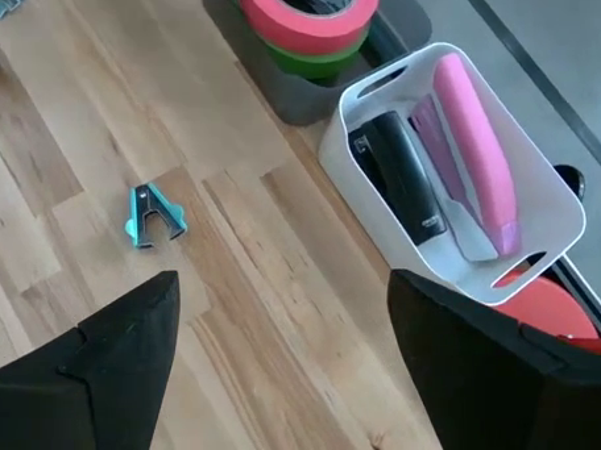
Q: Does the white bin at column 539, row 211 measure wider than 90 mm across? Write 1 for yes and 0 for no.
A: 1
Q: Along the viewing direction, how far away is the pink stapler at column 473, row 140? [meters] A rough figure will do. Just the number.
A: 0.35
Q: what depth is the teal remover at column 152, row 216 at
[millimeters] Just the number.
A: 355
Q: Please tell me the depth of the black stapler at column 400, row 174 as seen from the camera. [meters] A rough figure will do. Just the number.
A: 0.36
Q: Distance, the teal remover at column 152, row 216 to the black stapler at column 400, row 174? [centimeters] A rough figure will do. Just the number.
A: 21
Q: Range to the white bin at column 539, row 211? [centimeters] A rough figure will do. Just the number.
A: 36
